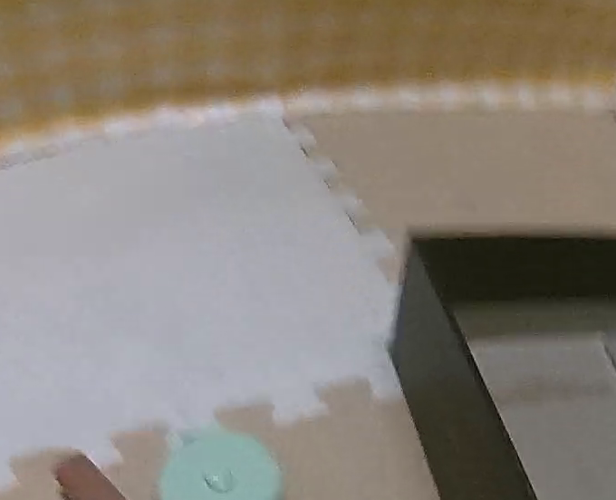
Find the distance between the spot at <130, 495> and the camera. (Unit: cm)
The depth is 25.3 centimeters.
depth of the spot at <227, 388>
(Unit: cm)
Looks like 30.4 centimeters.
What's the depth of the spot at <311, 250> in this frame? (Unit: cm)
Close to 39.2 centimeters.
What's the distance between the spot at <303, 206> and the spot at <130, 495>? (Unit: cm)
Around 22.7 centimeters, point to point.
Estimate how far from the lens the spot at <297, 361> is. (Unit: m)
It's 0.319 meters away.
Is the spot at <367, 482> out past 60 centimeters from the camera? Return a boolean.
false
